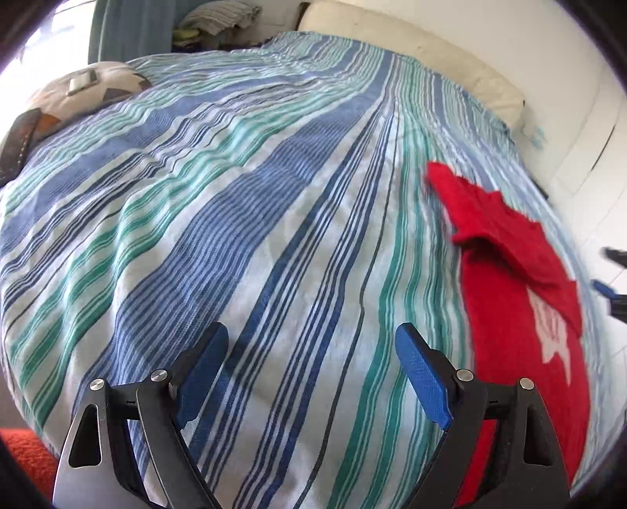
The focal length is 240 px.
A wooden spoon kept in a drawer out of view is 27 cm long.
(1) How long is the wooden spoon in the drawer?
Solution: The wooden spoon is 27 cm long.
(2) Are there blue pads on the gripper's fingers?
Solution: Yes, both have blue pads.
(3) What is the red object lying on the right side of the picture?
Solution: A piece of red clothing
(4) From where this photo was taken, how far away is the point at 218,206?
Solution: 16.2 cm
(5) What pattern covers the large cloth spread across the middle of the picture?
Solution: Stripes
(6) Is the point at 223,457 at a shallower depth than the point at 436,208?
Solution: Yes
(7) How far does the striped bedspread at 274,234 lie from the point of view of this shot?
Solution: 16.0 cm
